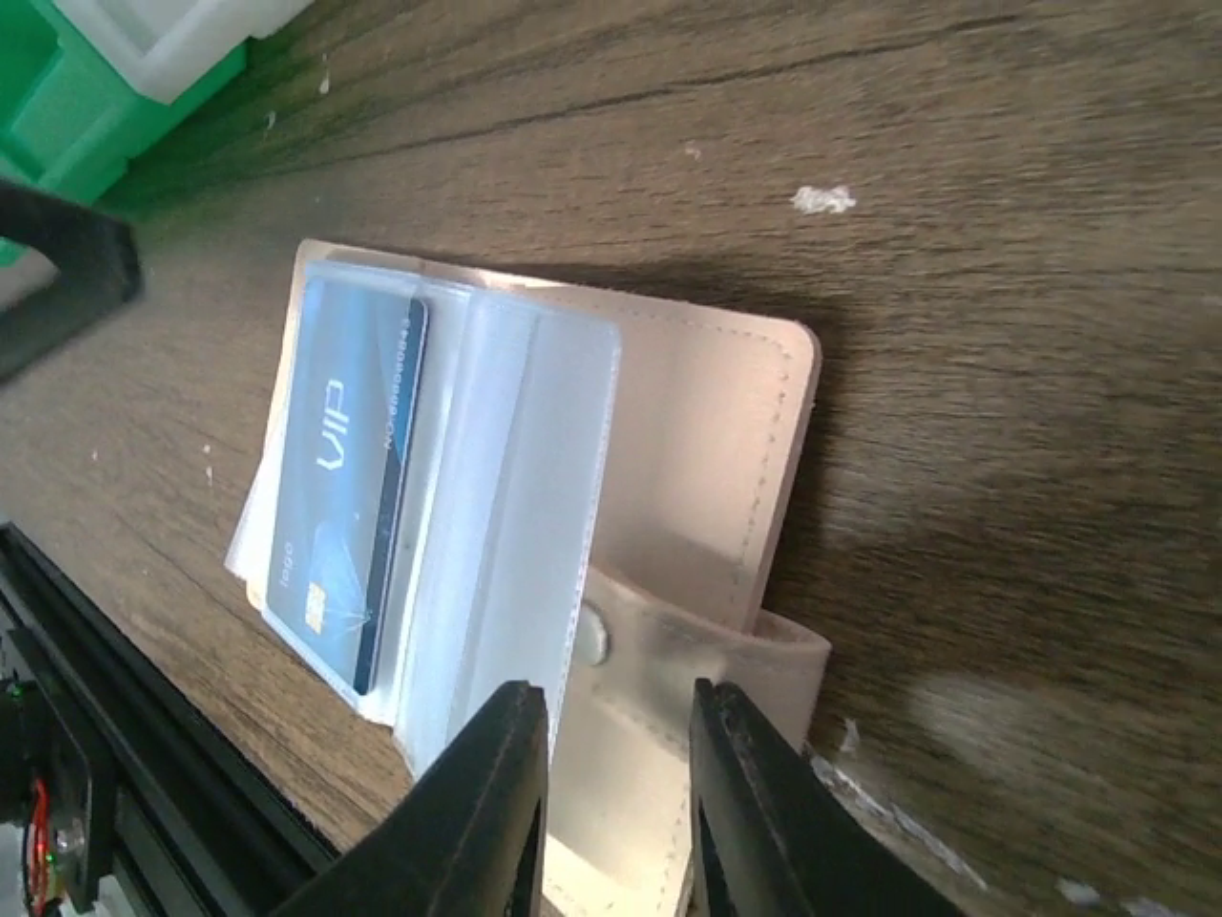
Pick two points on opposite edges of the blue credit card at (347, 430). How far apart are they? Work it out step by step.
Actual size ≈ 8.5 cm
Opposite edges: (317, 655), (367, 290)
Size in the image = √((367 − 317)² + (655 − 290)²) = 368 px
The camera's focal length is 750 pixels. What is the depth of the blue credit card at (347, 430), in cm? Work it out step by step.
Distance from the camera = focal length × actual size / size in the image = 750 × 8.5 / 368 = 17.3 cm
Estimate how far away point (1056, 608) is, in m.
0.084
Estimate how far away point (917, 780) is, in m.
0.094
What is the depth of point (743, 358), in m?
0.102
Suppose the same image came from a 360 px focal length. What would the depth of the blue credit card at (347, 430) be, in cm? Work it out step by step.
Distance from the camera = focal length × actual size / size in the image = 360 × 8.5 / 368 = 8.3 cm
